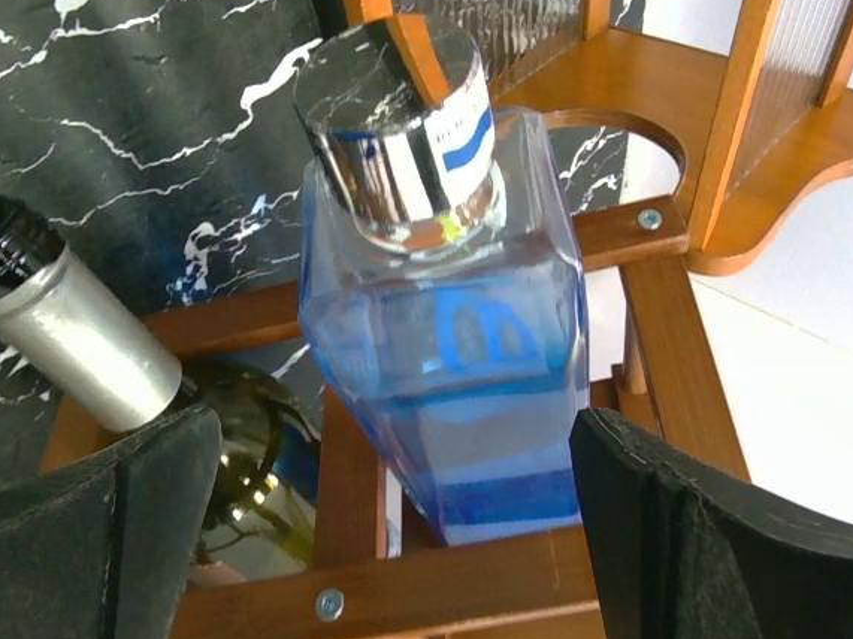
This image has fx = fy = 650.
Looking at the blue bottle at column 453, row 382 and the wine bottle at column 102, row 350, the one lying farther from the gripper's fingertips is the wine bottle.
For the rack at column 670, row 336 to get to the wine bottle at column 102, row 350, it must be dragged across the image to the left.
